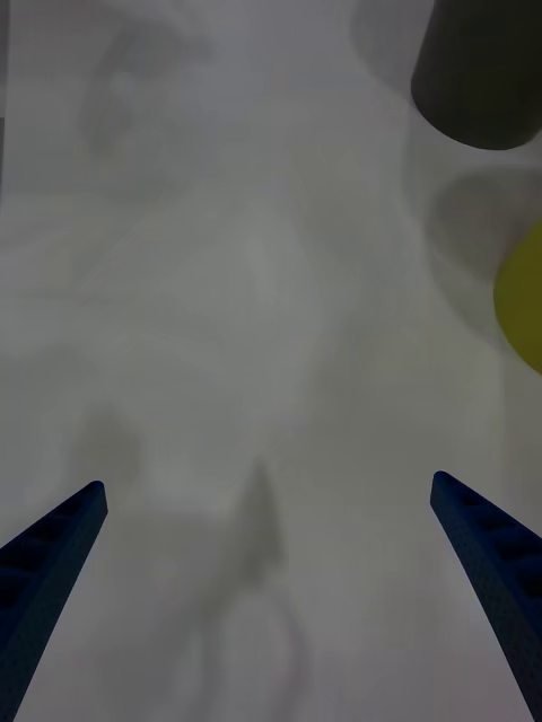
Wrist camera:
Straight-line distance, the green bin at <522, 299> to the gray bin at <480, 73>: 23.7cm.
In camera coordinates, the spot at pixel <221, 329> has a depth of 36.3cm.
Seen from the camera, the gray bin at <480, 73> lies at a depth of 43.0cm.
The image puts the spot at pixel <82, 253> at a depth of 37.6cm.
